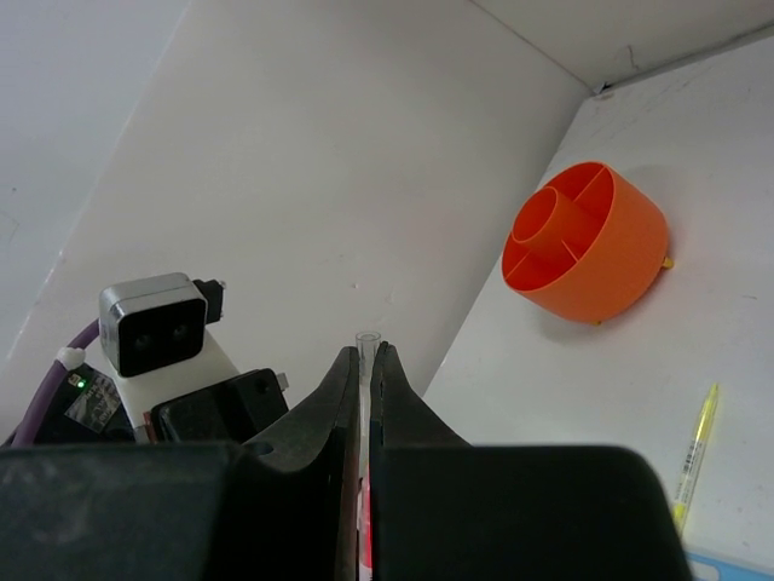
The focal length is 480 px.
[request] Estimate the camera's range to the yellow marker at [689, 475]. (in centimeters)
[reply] 34.0
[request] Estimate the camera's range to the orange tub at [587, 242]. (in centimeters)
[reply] 43.7
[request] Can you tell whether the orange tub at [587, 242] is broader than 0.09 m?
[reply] yes
